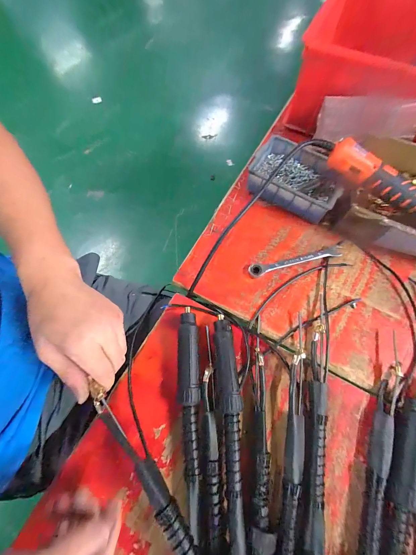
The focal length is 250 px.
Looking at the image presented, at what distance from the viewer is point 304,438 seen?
0.299 m

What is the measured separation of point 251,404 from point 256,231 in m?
0.259

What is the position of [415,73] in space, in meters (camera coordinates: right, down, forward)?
(0.295, -0.290, 0.361)

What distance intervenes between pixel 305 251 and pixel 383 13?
563mm

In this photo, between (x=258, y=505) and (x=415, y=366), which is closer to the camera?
(x=258, y=505)

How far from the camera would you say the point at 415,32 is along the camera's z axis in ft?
1.830

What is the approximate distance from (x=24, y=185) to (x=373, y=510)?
0.551 metres

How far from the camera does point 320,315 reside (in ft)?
1.202

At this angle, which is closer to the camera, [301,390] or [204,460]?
[204,460]

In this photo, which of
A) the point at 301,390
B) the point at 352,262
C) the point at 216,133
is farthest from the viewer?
the point at 216,133

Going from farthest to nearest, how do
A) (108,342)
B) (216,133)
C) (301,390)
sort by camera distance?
(216,133)
(301,390)
(108,342)

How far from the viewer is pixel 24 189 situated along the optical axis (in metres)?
0.315

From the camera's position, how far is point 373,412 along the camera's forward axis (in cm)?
31.6

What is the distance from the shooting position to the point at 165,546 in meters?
0.275

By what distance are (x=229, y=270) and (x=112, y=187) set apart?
1.485m

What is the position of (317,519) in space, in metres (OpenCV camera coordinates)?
(0.113, 0.251, 0.263)

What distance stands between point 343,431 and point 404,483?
0.069 metres

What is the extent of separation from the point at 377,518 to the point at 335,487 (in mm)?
43

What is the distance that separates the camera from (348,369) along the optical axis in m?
0.343

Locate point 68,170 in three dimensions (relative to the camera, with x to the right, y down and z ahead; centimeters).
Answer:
(-92.7, -71.2, 169.2)

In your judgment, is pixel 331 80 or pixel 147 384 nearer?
pixel 147 384

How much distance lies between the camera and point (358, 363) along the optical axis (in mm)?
346

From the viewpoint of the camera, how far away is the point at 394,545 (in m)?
0.259
